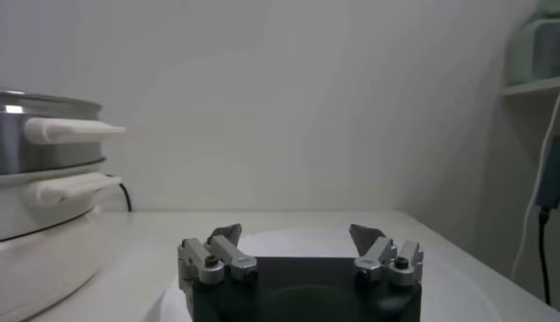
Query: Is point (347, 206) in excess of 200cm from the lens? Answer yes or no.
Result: no
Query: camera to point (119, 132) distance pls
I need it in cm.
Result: 33.8cm
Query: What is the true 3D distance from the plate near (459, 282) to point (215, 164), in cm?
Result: 50.7cm
